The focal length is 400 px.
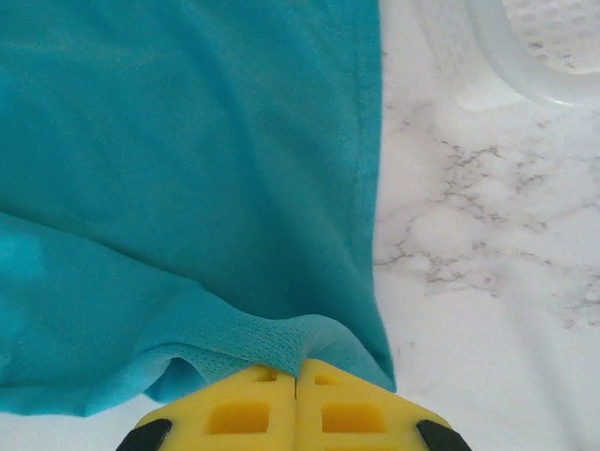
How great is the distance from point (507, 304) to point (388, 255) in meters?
0.079

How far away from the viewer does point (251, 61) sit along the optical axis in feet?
0.785

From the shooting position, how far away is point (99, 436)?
0.219 metres

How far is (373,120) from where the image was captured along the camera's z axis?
0.246 meters

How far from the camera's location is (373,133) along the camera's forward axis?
245mm

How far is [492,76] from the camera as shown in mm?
179

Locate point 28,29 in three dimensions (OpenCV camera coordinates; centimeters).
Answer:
(-16.7, -12.0, 23.8)

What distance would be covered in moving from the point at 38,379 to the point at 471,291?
0.255m

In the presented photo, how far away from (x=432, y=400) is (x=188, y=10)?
0.275 metres

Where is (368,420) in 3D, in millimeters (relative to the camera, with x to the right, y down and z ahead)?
(12, 35, 70)

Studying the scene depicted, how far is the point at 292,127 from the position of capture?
0.236m

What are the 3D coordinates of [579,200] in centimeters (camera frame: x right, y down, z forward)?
(17.6, -1.5, 24.9)

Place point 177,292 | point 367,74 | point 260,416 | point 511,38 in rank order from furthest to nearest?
point 367,74, point 177,292, point 511,38, point 260,416

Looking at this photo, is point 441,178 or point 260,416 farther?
point 441,178

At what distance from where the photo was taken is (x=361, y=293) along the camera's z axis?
0.219 m

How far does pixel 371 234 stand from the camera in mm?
238

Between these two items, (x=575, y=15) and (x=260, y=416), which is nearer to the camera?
(x=260, y=416)

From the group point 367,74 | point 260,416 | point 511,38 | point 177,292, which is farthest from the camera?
point 367,74

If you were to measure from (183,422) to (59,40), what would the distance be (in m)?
0.259

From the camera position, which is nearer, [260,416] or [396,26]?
[260,416]

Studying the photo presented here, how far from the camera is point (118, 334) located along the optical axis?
0.216 m

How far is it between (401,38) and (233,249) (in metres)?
0.172

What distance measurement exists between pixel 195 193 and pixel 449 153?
158 millimetres
